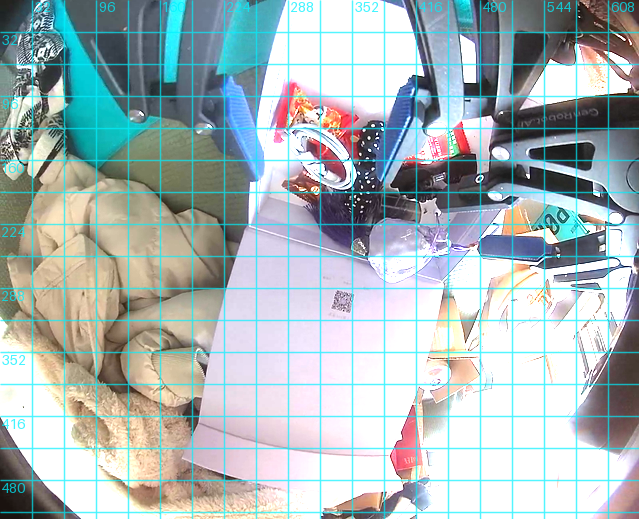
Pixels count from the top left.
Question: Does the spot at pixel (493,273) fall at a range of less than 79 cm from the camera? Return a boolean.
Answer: true

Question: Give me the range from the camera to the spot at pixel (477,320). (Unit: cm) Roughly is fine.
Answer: 40

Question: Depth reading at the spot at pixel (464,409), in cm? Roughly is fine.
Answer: 87

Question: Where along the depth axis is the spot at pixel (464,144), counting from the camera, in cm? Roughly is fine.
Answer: 20

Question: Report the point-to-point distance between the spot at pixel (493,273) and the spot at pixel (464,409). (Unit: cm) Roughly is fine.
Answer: 92

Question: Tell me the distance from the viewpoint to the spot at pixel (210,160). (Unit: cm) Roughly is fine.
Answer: 26

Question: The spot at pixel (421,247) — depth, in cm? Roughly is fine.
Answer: 21

